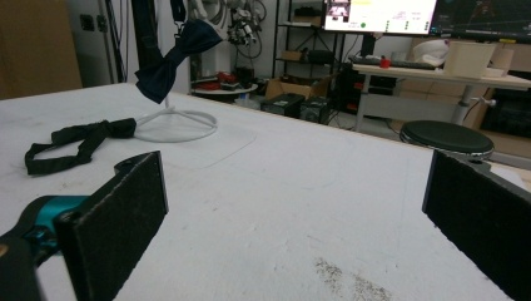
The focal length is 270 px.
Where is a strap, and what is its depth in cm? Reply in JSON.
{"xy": [93, 133], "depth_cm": 34.5}
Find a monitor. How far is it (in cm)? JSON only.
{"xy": [480, 20], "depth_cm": 142.3}
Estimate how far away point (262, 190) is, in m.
0.279
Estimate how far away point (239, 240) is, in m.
0.212
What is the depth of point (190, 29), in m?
0.330
